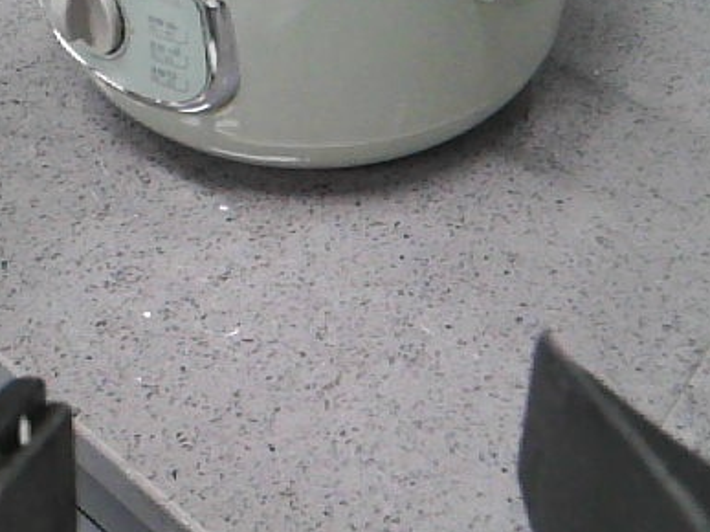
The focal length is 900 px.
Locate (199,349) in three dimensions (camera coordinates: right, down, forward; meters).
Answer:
(-0.060, 0.032, 0.350)

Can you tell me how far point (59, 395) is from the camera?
1.098 ft

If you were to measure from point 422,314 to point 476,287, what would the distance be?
2.7 cm

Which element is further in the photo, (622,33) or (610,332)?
(622,33)

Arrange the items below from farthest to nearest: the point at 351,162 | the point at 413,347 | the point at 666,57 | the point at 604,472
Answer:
1. the point at 666,57
2. the point at 351,162
3. the point at 413,347
4. the point at 604,472

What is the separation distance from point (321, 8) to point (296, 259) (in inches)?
4.32

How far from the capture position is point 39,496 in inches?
4.02

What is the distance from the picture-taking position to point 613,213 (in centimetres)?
40.5

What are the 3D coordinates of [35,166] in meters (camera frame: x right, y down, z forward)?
(-0.147, -0.046, 0.404)

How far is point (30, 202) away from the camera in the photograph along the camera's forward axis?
0.390 meters

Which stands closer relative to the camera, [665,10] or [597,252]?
[597,252]

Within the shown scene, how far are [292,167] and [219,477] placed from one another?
13.7 centimetres

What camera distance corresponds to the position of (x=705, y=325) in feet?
1.220

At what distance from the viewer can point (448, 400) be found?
1.128 feet

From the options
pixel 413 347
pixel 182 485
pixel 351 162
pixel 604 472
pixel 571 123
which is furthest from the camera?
pixel 571 123

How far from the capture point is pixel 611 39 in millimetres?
481

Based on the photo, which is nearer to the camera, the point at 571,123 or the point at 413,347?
the point at 413,347

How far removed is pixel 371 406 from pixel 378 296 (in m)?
0.050

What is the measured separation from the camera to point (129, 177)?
0.403 metres

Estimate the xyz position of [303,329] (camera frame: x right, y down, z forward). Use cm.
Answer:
(-2.0, 2.5, 35.9)

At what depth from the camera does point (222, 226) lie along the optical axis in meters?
0.388

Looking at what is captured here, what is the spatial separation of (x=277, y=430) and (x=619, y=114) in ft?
0.764

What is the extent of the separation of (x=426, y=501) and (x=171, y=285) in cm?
13.1
